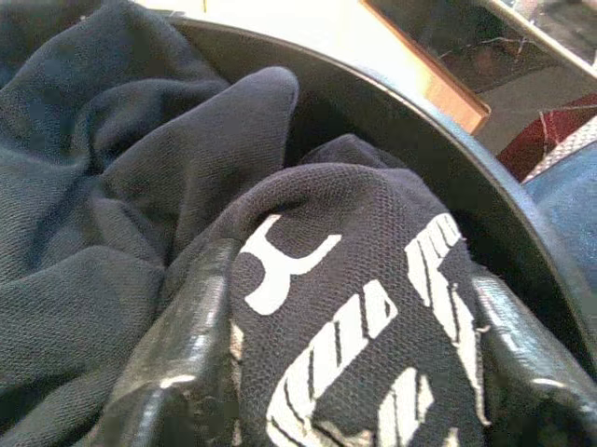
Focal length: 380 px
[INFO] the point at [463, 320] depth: 7 cm
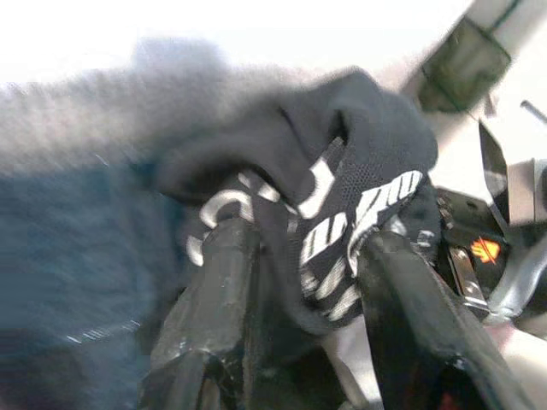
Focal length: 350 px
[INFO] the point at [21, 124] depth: 17 cm
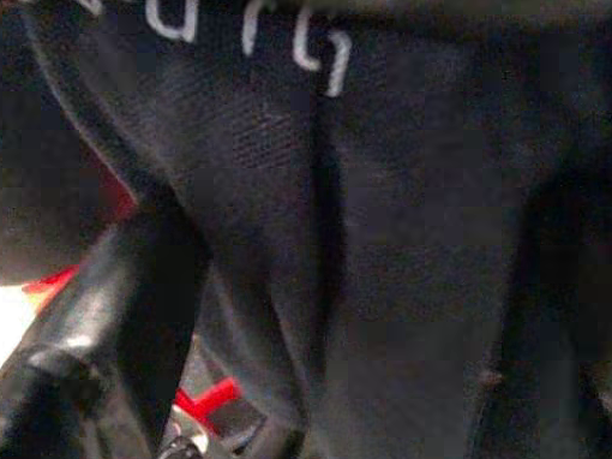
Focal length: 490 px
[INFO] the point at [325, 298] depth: 9 cm
